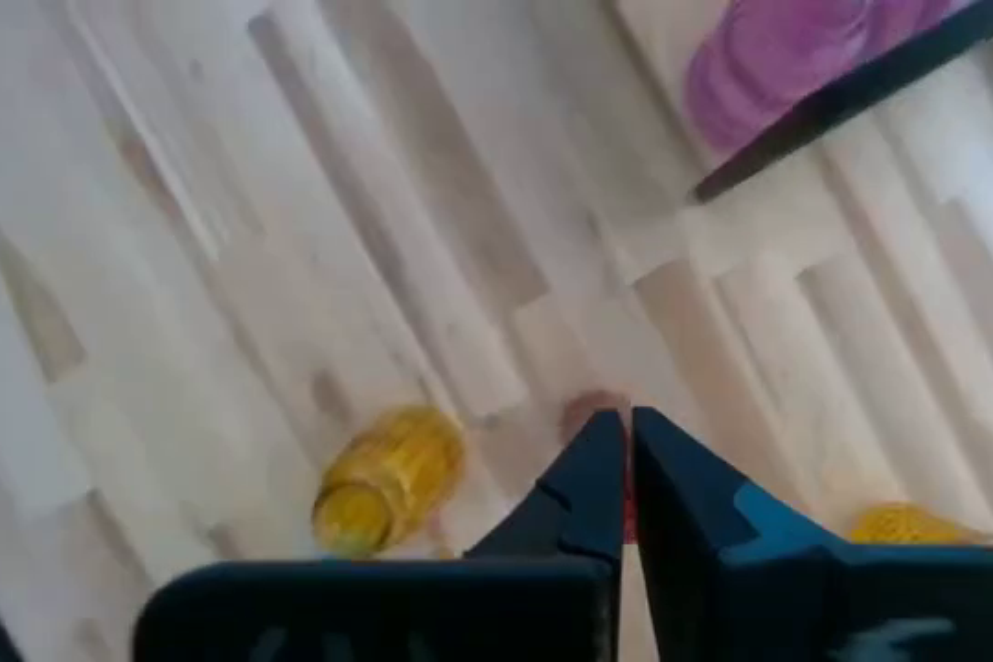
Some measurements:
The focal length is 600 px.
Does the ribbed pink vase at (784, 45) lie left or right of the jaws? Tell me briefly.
Going by the photo, right.

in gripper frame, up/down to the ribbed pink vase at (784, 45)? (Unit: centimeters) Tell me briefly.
Target offset 7.8 centimetres up.

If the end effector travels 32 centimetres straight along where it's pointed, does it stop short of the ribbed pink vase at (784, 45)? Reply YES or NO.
NO

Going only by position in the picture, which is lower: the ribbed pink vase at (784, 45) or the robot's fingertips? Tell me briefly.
In the picture, the robot's fingertips appear lower than the ribbed pink vase at (784, 45).

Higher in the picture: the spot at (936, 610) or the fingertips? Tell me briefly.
In the picture, the fingertips appear higher than the spot at (936, 610).

